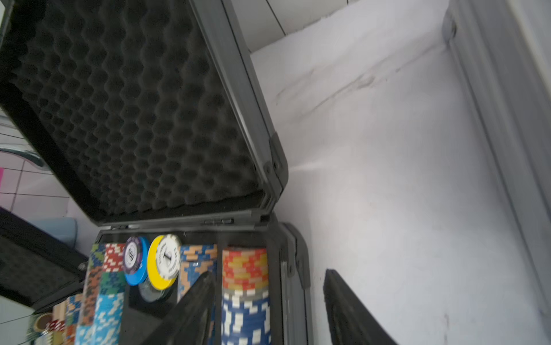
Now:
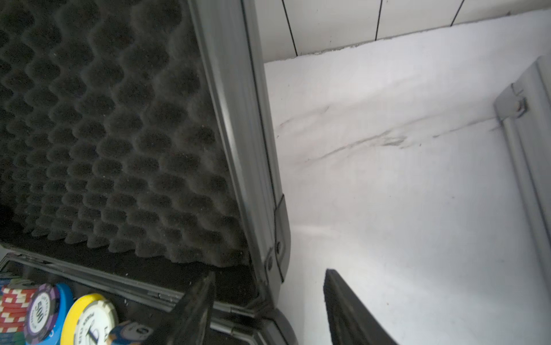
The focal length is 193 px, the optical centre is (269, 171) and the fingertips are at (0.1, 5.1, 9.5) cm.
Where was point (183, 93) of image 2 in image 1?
[198, 73]
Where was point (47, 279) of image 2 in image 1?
[131, 236]
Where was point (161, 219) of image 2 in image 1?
[199, 172]
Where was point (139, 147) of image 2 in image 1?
[178, 119]
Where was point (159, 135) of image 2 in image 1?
[189, 109]
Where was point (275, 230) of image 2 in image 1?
[271, 153]
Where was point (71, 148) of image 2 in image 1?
[135, 136]
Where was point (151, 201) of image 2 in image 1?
[191, 161]
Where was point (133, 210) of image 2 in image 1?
[180, 172]
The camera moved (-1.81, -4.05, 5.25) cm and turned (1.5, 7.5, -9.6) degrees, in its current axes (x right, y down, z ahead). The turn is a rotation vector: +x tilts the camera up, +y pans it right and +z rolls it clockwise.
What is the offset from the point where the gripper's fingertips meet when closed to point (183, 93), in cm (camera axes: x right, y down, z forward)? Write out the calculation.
Same point in image 1: (198, 73)
Lens distortion: small, but non-square pixels can throw off triangulation
Depth ~ 8.4 cm
Right of the camera ~ -3.7 cm
Down from the camera ~ -3.2 cm
Offset = (right, down, depth) - fingertips = (-3.7, -3.2, 8.4) - (0.1, 5.1, 9.5) = (-3.8, -8.3, -1.1) cm
Between the fingers? no
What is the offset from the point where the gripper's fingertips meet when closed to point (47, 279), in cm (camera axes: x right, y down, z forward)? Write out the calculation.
Same point in image 1: (131, 236)
Lens distortion: small
Corrected for the turn = (131, 236) rotated by (-1.5, -7.5, 9.6) degrees = (76, 220)
Parallax in y = 220 - 279 = -59 px
Pixels from centre = 220 - 171 = 49 px
Depth = (focal length * move down - pixels from centre * move ahead) / parallax = (193 * (-4.05) - 49 * 5.25) / (-59) = (-781.65 - 257.25) / (-59) = -1038.9 / (-59) = 17.6 cm
Right of the camera ~ -20.3 cm
Down from the camera ~ 9.2 cm
Offset = (right, down, depth) - fingertips = (-20.3, 9.2, 17.6) - (0.1, 5.1, 9.5) = (-20.4, 4.1, 8.1) cm
Between the fingers? no
